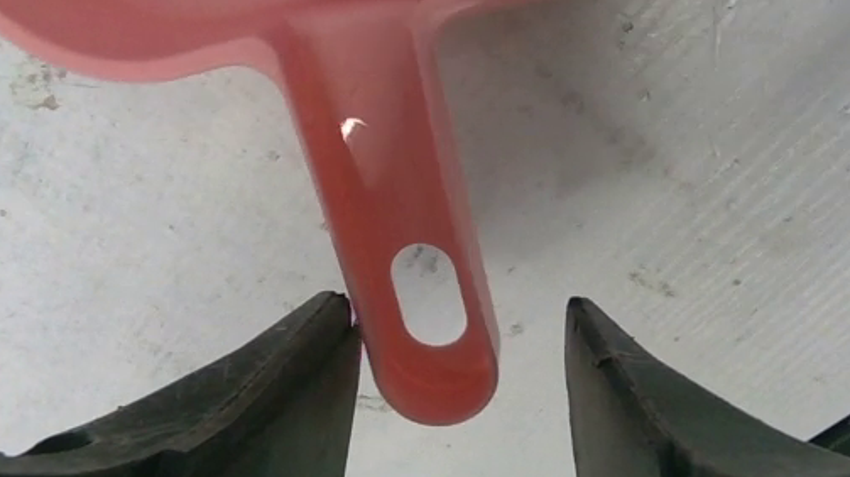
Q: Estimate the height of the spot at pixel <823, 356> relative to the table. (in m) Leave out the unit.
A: 0.000
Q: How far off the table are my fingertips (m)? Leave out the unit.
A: 0.038
